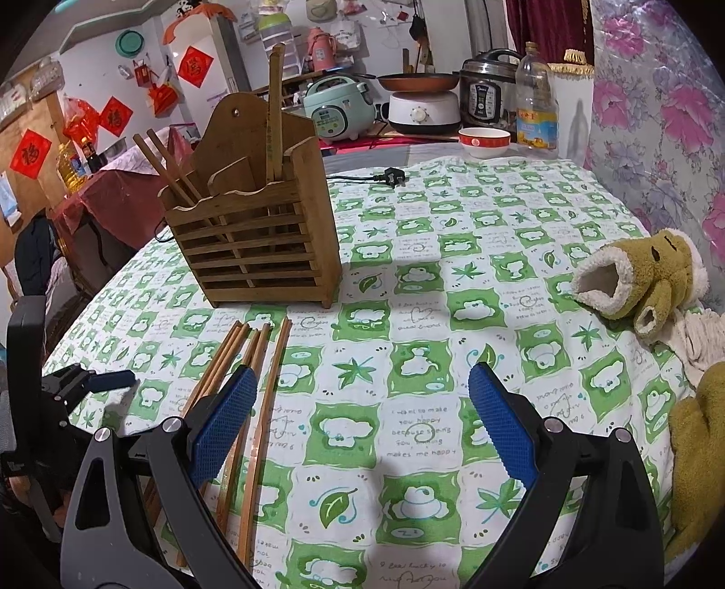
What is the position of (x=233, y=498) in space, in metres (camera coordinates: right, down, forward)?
(-0.082, 0.131, 0.124)

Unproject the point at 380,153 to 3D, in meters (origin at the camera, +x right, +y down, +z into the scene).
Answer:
(0.044, -0.348, 0.652)

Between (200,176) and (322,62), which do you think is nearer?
(200,176)

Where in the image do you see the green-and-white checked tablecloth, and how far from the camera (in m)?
(453, 281), 0.238 m

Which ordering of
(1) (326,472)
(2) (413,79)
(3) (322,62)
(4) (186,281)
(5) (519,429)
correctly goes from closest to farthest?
(5) (519,429) < (1) (326,472) < (4) (186,281) < (2) (413,79) < (3) (322,62)

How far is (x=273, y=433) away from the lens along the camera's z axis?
16.0cm

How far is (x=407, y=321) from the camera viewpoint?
215 mm

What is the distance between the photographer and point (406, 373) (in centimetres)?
18.1

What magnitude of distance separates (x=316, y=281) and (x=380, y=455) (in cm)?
14.4

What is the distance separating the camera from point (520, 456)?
2.50 inches

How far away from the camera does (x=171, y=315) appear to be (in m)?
0.27

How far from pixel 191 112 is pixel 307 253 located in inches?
107.98

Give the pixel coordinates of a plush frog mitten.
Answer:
(644, 277)

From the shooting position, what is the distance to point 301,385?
18.7 cm

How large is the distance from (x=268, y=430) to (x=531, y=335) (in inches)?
7.81

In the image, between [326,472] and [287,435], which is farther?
[287,435]

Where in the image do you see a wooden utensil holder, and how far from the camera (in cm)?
(254, 236), 21.0 cm

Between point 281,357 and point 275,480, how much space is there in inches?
3.88

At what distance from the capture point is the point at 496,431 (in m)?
0.08

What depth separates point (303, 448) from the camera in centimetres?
15.0
